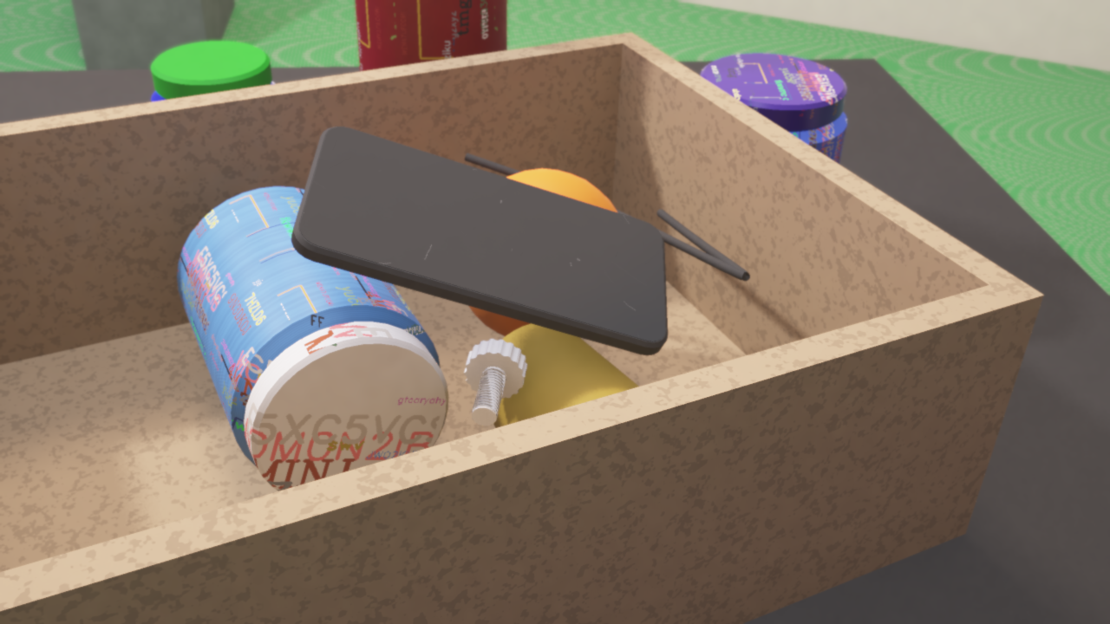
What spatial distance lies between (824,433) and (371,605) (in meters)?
0.164

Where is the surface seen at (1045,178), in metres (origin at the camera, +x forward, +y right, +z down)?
(2.354, 1.054, -0.286)

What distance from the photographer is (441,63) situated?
0.569 metres

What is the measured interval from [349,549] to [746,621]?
18.1cm

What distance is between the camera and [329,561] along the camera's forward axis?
0.304m

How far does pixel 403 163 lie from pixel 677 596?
0.657 ft

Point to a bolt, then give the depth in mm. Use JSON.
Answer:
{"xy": [493, 377], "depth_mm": 425}

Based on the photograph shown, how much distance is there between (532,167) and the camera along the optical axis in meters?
0.618

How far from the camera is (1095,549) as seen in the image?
45.8 cm

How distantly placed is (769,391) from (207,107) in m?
0.310

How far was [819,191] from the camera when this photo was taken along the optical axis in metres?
0.477

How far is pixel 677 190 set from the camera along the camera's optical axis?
586mm

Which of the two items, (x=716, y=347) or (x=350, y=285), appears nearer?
(x=350, y=285)

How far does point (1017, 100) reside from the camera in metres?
2.718

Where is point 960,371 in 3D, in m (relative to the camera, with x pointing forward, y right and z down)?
(0.397, 0.147, 0.022)

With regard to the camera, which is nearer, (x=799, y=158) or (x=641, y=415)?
(x=641, y=415)

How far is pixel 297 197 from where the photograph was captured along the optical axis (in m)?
0.507

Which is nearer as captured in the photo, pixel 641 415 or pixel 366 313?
pixel 641 415
